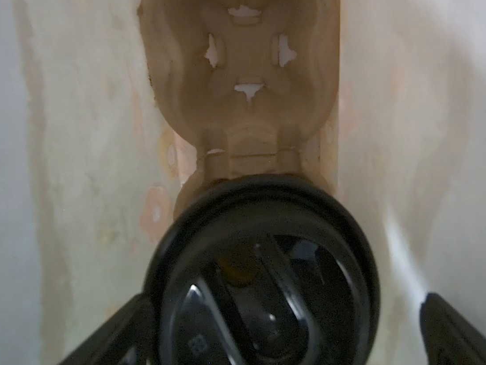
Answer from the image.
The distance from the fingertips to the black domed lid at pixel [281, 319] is 14 millimetres.
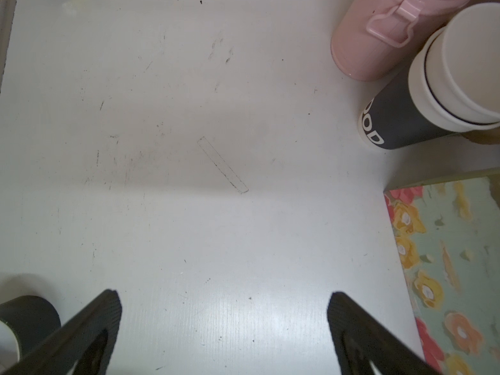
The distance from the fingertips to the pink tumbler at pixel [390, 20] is 285 millimetres.
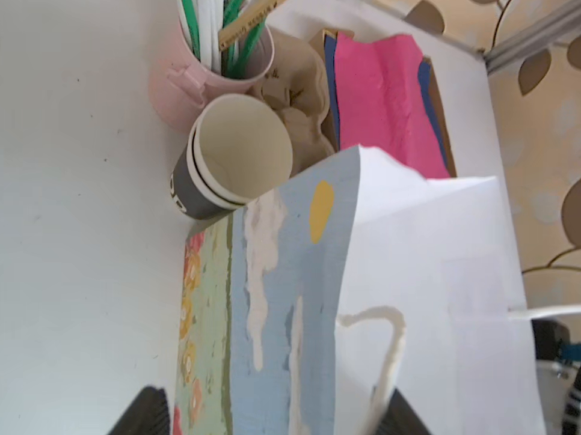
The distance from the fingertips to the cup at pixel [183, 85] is 313 millimetres.
